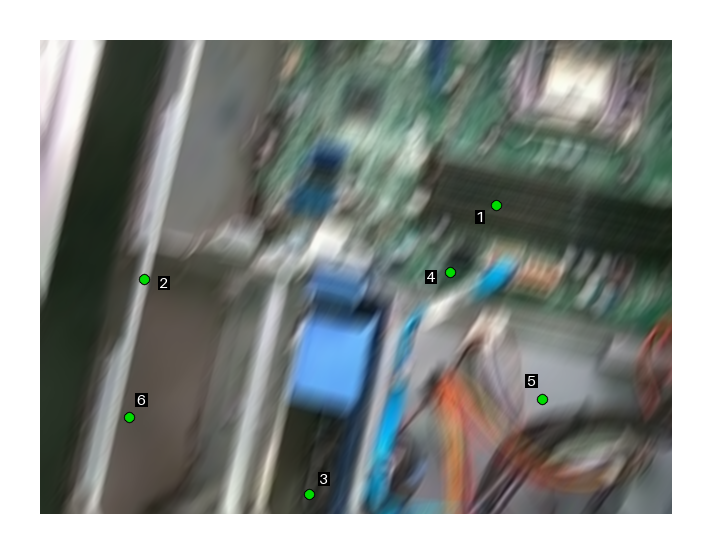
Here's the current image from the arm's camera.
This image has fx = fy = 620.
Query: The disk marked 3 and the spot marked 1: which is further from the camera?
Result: spot marked 1
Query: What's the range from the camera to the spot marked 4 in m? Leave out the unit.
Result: 0.34
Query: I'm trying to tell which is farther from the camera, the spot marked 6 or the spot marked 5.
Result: spot marked 5
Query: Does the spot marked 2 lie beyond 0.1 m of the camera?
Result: yep
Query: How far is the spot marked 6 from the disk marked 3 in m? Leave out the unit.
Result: 0.10
